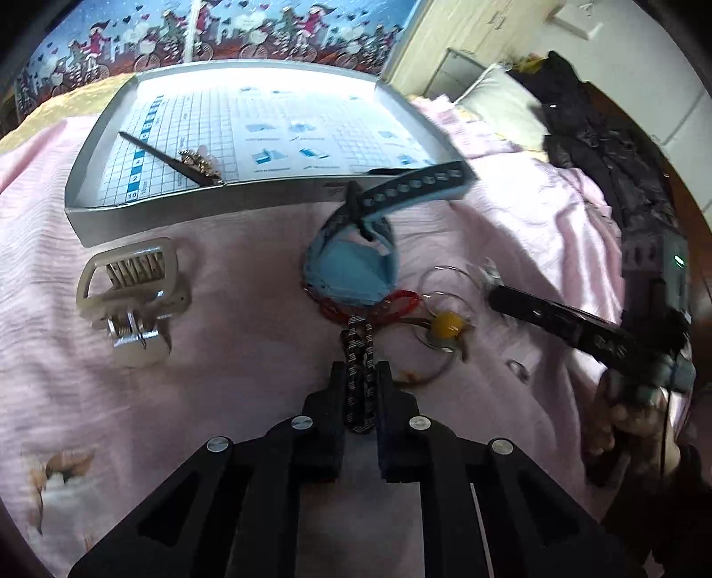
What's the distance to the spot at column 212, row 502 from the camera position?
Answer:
approx. 1.7 in
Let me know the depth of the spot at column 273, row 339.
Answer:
approx. 5.1 in
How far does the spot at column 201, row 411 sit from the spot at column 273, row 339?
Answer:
approx. 2.0 in
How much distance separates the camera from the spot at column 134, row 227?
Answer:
approx. 4.6 in
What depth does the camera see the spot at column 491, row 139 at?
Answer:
approx. 16.6 in
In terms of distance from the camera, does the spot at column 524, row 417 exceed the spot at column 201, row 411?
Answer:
yes
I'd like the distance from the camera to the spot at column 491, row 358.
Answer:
approx. 6.2 in
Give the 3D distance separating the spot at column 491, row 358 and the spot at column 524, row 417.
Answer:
approx. 1.8 in
